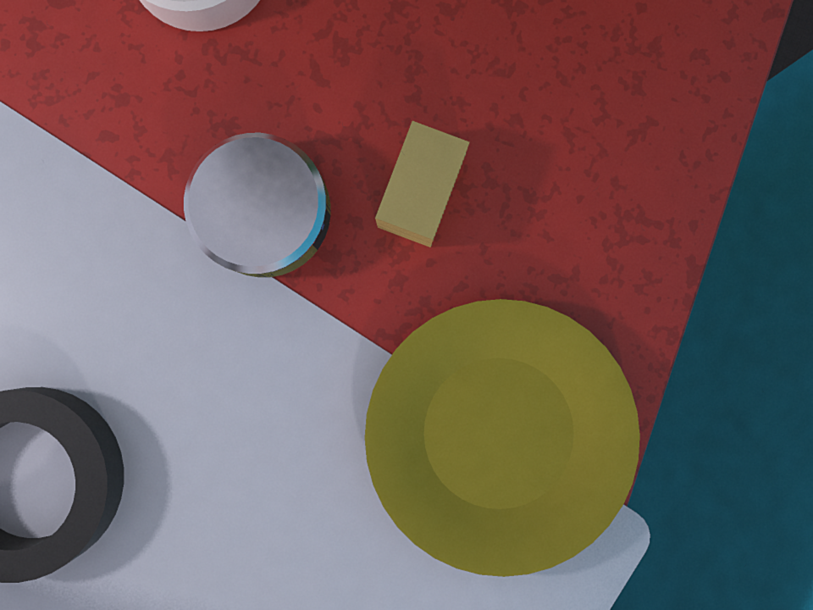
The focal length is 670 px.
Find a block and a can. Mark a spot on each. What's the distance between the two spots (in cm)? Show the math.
Block: pixel (421, 184), depth ≈ 39.5 cm
Can: pixel (257, 205), depth ≈ 39.4 cm
Difference in the image plane ≈ 9.8 cm
Depth difference = 39.5 - 39.4 = 0.1 cm
Distance = sqrt(difference in the image plane^2 + depth difference^2) = sqrt(9.8^2 + 0.1^2) = 9.8 cm
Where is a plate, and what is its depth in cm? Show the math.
Position in the image: (502, 438)
Opposite edges: (404, 340), (599, 535)
Span in the image = sqrt((599 - 404)^2 + (535 - 340)^2) = 276 px
Actual span ≈ 16.6 cm
Distance from the camera = focal length * actual span / span in the image = 670 * 16.6 / 276 = 40.3 cm
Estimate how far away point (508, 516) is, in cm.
41.5
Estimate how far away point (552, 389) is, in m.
0.421
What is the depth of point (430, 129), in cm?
39.7
